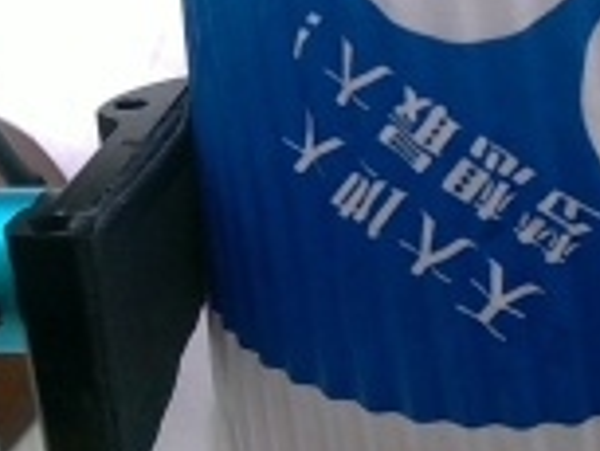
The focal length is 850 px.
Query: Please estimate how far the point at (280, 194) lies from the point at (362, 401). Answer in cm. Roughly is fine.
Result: 2cm
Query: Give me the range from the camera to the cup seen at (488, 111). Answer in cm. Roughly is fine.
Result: 6cm
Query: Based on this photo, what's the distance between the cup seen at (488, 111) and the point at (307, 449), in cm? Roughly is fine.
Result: 4cm
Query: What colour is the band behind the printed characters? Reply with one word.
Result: Blue
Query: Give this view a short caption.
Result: Ribbed cup with upside-down Chinese writing
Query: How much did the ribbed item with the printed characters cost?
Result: Can't tell from a photo
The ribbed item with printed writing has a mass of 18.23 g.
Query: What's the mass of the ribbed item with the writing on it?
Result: 18.23 g
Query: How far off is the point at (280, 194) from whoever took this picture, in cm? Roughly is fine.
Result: 7cm
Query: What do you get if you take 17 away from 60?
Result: Taking 17 away from 60 leaves 43.
